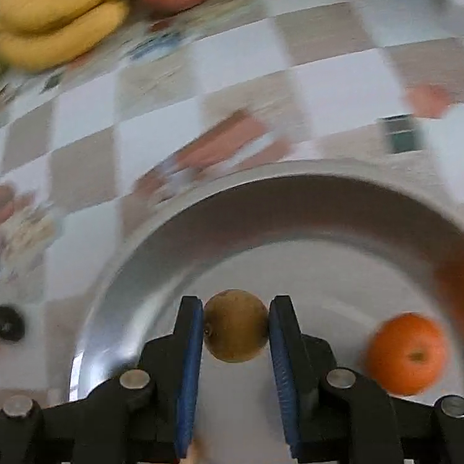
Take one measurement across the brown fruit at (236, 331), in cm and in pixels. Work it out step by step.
Actual size ≈ 2.7 cm
Endpoints: (236, 289), (236, 363)
Apparent size = 363 − 289 = 74 px
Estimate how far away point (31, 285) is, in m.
0.248
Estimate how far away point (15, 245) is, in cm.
26.7
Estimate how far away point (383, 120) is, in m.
0.213
